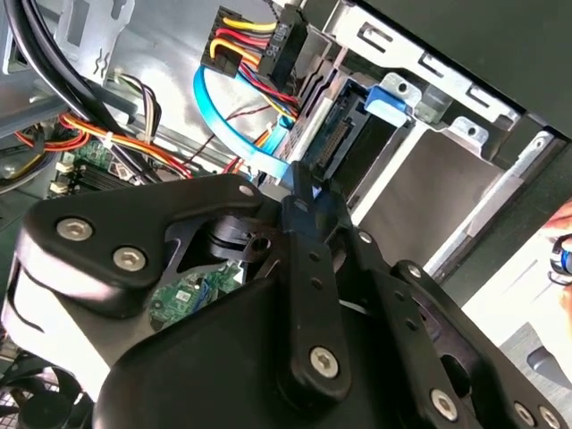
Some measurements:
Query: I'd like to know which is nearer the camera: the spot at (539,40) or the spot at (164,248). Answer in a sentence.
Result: Out of the spot at (539,40) and the spot at (164,248), closest to the camera is the spot at (164,248).
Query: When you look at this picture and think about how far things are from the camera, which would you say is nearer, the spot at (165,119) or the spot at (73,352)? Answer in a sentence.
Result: Between the spot at (165,119) and the spot at (73,352), the one closer to the camera is the spot at (73,352).
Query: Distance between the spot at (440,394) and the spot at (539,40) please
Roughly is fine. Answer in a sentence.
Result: The spot at (440,394) and the spot at (539,40) sit about 0.12 meters from each other.
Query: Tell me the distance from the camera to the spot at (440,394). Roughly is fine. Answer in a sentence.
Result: Seen from the camera, the spot at (440,394) lies at a depth of 0.07 meters.
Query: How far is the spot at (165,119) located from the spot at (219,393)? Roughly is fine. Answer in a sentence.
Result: Taking depth into account, the spot at (165,119) and the spot at (219,393) are 0.28 meters apart.
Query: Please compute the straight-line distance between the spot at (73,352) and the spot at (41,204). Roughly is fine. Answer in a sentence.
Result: Taking depth into account, the spot at (73,352) and the spot at (41,204) are 0.03 meters apart.
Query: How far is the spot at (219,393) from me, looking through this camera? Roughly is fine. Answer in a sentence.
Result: By my estimate, the spot at (219,393) is 0.06 meters from the camera.
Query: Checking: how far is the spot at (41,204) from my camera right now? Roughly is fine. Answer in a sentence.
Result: Seen from the camera, the spot at (41,204) lies at a depth of 0.07 meters.
